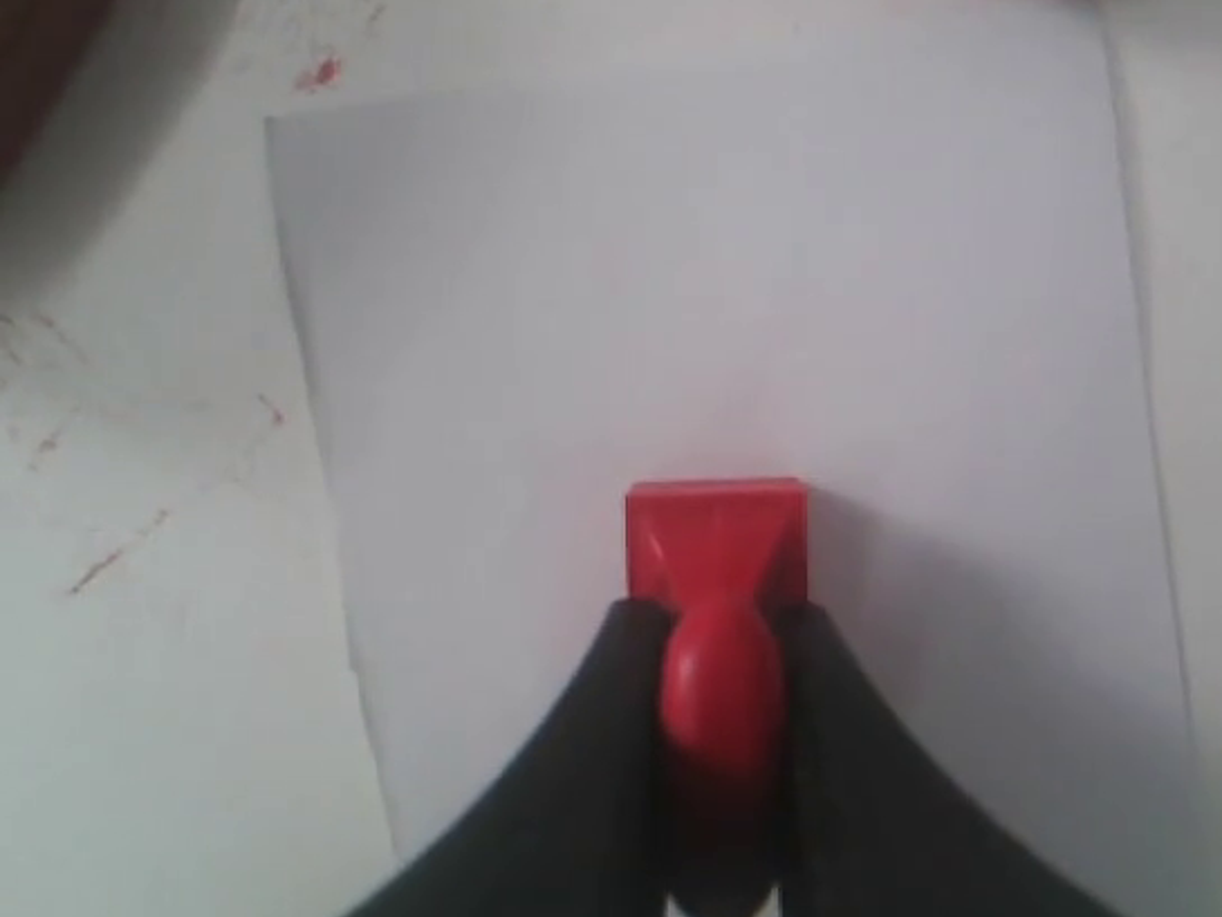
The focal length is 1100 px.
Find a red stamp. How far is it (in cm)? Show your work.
Pixel: (714, 543)
Opposite edges: (717, 480), (717, 855)
Apparent size = 855 - 480 = 375 px
Real size ≈ 3.9 cm
Depth = focal length × real size / apparent size = 1100 × 3.9 / 375 = 11.4 cm
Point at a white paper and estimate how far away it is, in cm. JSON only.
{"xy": [718, 292], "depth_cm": 13.5}
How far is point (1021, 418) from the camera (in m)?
0.134
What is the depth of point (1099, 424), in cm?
13.3
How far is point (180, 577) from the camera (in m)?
0.139
